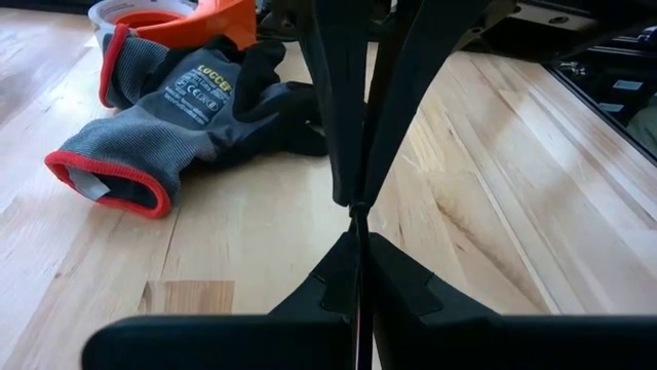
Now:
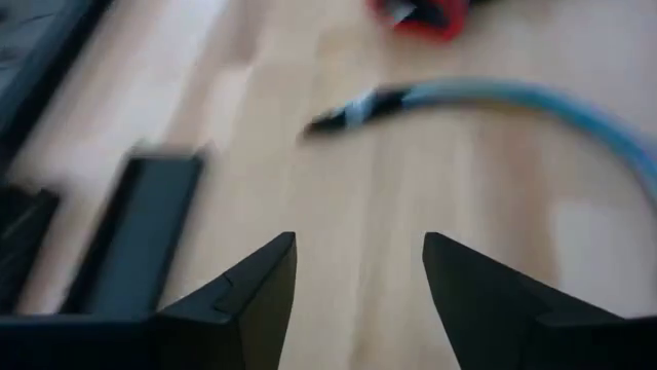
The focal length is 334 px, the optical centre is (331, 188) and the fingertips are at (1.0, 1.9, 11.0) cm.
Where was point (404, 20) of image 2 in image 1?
[103, 197]
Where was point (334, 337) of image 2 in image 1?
out of view
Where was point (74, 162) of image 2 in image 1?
out of view
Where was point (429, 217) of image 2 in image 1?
out of view
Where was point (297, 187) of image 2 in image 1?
out of view
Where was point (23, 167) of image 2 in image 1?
out of view
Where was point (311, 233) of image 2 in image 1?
out of view
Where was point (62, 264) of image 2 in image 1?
out of view
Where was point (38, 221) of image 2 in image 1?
out of view
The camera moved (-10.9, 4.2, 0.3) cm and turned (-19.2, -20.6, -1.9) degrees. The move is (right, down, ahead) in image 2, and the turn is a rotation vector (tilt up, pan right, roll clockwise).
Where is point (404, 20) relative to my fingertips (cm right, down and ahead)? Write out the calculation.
Match in image 1: (103, 197)
Lens distortion: small
Corrected for the turn = (103, 197) rotated by (19.2, 20.6, 1.9) degrees = (245, 83)
Shift in x = 245 - 404 = -159 px
Pixels from centre = 245 - 331 = -86 px
Depth = (focal length * move right - pixels from centre * move ahead) / shift = (334 * (-10.9) - (-86) * 0.3) / (-159) = (-3640.6 - (-25.8)) / (-159) = -3614.8 / (-159) = 22.7 cm
Right of the camera: about 5.1 cm
Down from the camera: about -11.5 cm
From the fingertips = (right, down, depth) - fingertips = (5.1, -11.5, 22.7) - (1.0, 1.9, 11.0) = (4.1, -13.4, 11.7) cm
Between the fingers? no
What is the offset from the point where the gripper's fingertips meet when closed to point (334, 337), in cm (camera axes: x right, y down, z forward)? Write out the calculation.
Match in image 1: out of view, so can't triangulate
Depth: about 16.4 cm
Right of the camera = (x - centre x) * depth / focal length = (334 - 331) * 16.4 / 334 = 0.1 cm
Down from the camera = (y - centre y) * depth / focal length = (337 - 188) * 16.4 / 334 = 7.3 cm
From the fingertips = (right, down, depth) - fingertips = (0.1, 7.3, 16.4) - (1.0, 1.9, 11.0) = (-0.9, 5.4, 5.4) cm
Between the fingers? no
